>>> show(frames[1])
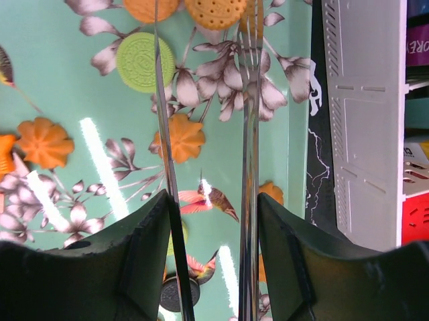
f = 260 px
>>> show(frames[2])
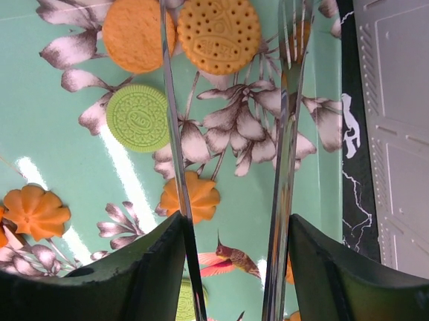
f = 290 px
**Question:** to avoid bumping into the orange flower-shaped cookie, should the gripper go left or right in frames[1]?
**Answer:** right

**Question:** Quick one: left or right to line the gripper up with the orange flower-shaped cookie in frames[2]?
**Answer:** left

